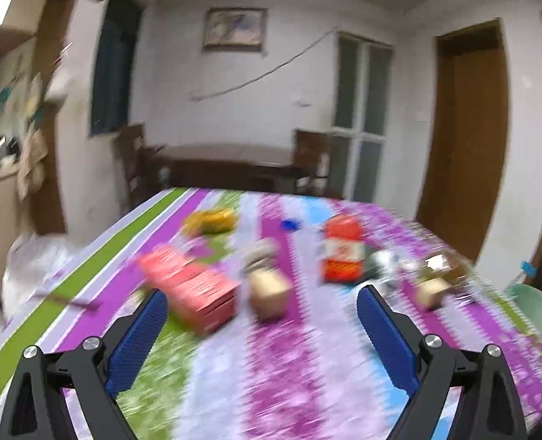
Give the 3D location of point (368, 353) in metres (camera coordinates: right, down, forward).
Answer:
(0.102, 0.138, 0.216)

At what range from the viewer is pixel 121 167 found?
185.9 cm

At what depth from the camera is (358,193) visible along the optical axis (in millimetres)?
2680

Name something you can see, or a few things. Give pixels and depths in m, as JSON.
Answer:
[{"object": "purple flowered tablecloth", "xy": [293, 402], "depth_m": 0.163}, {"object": "flat red box", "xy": [197, 287], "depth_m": 0.244}, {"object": "red packet", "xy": [342, 259], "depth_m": 0.340}, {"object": "tan block", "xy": [271, 297], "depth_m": 0.250}, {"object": "yellow wrapper", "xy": [211, 217], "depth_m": 0.455}]

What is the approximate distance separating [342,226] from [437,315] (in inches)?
7.92

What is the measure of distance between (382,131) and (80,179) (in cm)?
284.4

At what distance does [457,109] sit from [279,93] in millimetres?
1746

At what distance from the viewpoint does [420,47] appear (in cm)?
173.5

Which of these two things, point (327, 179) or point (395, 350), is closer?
point (395, 350)

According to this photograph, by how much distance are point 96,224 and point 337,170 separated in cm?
235.1

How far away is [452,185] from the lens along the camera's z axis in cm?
179.7

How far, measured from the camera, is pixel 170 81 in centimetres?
206.8

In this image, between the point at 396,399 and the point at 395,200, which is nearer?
the point at 396,399

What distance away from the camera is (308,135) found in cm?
228.1

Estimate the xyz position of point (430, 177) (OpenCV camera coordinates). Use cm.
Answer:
(147.2, -39.7, 192.1)

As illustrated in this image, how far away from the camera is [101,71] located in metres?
1.33

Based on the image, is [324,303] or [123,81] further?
[123,81]

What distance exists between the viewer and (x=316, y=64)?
2106mm
